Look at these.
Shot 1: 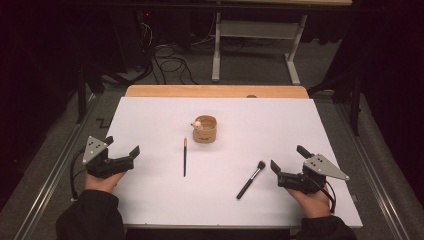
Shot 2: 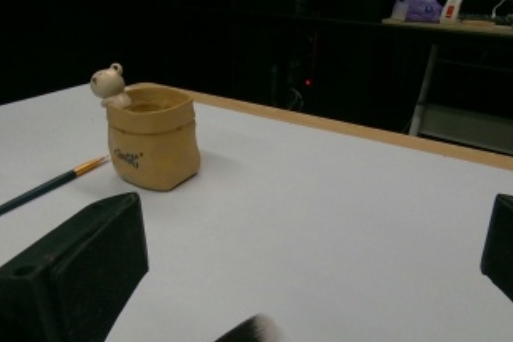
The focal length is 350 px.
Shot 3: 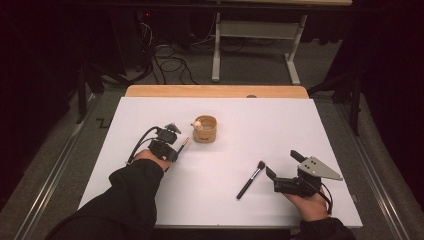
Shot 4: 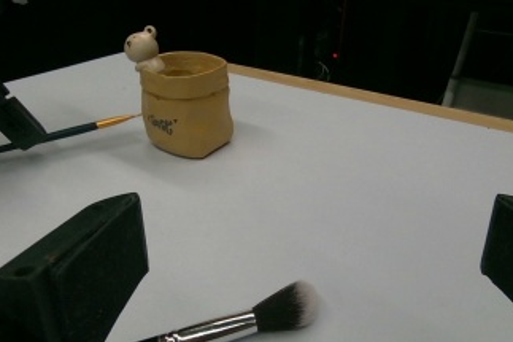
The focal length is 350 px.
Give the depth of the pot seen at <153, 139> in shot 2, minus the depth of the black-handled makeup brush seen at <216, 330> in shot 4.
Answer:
127 mm
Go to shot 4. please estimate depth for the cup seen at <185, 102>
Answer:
283 mm
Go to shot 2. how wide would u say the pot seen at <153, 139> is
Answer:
77 mm
